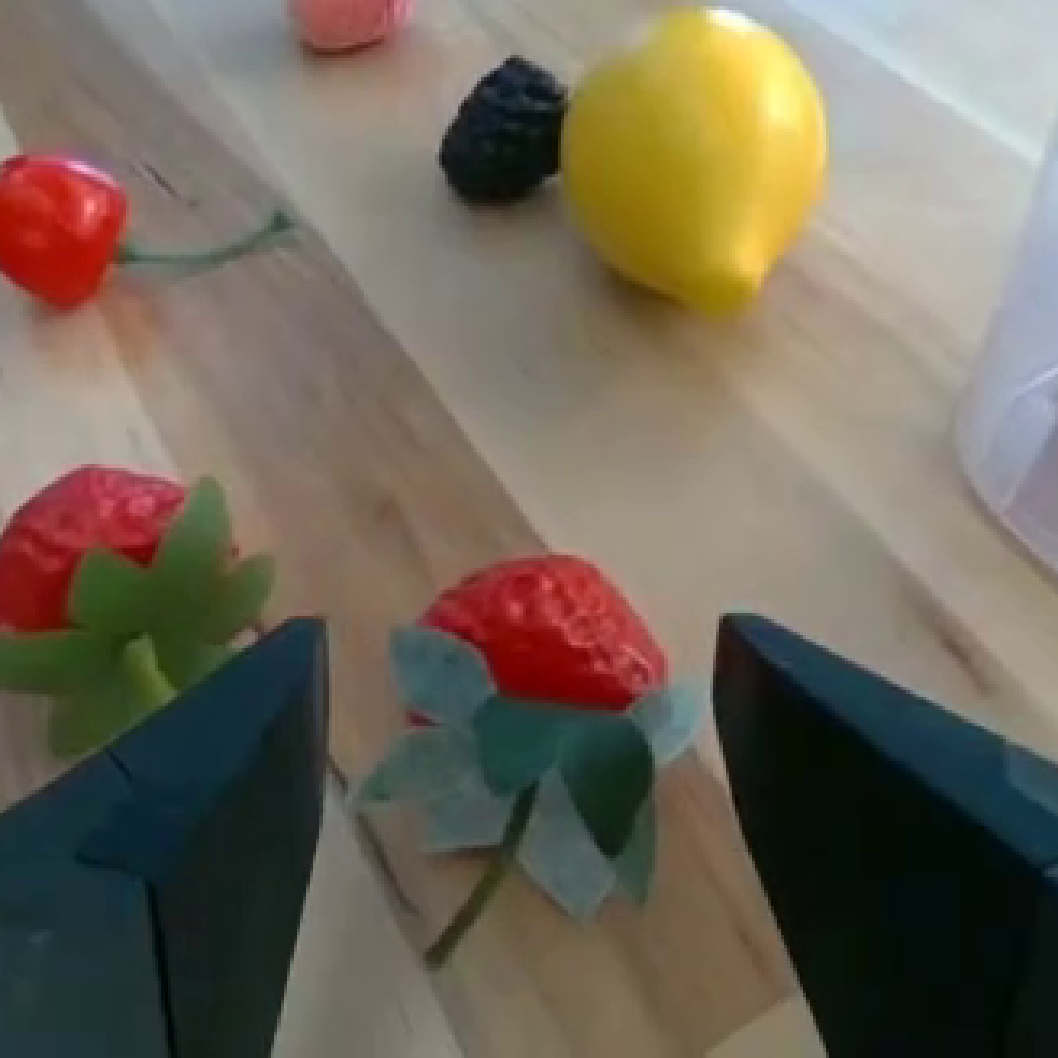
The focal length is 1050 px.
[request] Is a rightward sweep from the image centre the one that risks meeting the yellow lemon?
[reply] yes
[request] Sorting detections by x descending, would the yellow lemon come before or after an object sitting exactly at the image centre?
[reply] before
